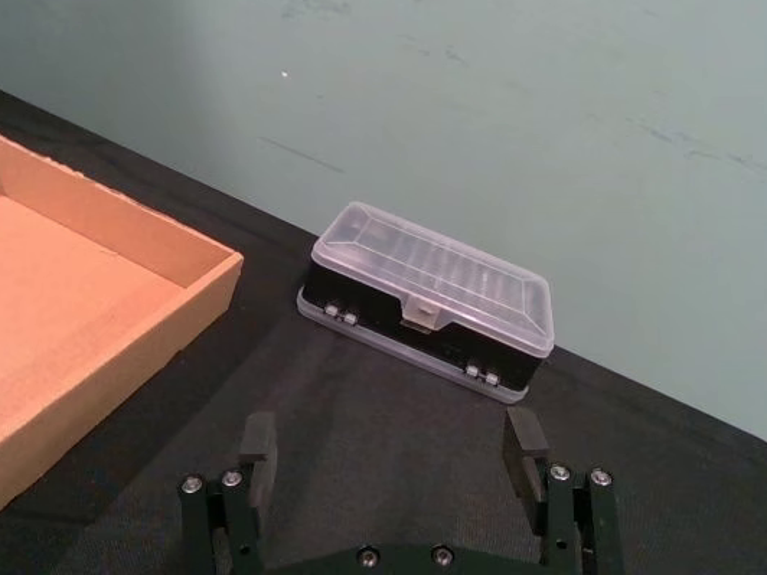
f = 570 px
(1) What does the box located at (424,297) measure lengthwise, in millimeters? A rough figure will do.
Solution: about 151 millimeters
(2) I'd like the distance from the camera to the box located at (424,297). Use millimeters. A rough figure will do.
Solution: about 342 millimeters
